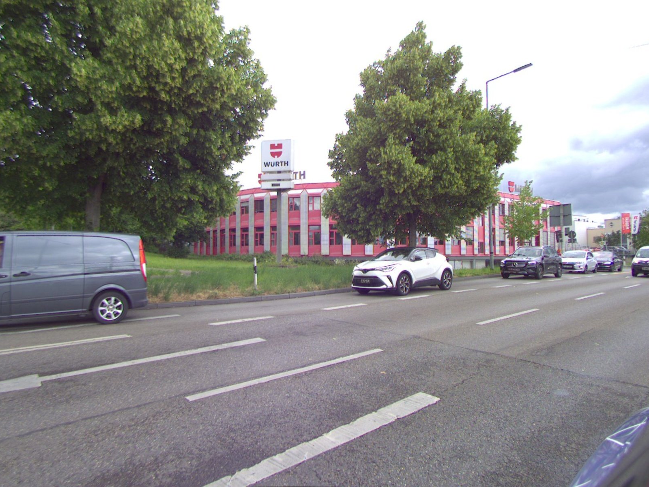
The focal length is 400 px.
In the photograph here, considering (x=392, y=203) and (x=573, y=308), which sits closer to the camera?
(x=573, y=308)

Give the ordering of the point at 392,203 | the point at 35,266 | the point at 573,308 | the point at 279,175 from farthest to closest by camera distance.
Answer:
the point at 279,175
the point at 392,203
the point at 573,308
the point at 35,266

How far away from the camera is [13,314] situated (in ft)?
22.9

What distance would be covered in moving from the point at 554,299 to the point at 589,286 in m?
5.61

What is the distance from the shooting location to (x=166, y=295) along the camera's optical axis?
10.7m

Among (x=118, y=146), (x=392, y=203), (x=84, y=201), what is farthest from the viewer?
(x=392, y=203)

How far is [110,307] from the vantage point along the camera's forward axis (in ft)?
25.7

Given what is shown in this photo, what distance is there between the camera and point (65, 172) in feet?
35.4

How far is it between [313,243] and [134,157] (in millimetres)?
30317

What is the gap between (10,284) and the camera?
6933 millimetres

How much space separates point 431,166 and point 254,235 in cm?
2784

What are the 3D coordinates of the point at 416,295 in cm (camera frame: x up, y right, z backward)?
(-145, 267, -1198)

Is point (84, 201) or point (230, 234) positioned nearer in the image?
point (84, 201)

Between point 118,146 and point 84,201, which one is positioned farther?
point 84,201

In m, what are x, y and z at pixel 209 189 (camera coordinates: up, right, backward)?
(1.54, -3.42, -11.74)

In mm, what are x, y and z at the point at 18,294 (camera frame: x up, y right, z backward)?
(-906, -5595, -6983)

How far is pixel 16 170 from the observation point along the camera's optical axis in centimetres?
1103

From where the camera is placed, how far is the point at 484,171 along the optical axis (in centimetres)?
1727

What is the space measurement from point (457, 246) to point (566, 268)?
1511 cm

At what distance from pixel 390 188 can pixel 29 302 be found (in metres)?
13.9

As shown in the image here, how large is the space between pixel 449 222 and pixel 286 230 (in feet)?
71.5

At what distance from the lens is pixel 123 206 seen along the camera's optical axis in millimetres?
14124

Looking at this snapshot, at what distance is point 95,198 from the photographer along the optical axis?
38.2 ft
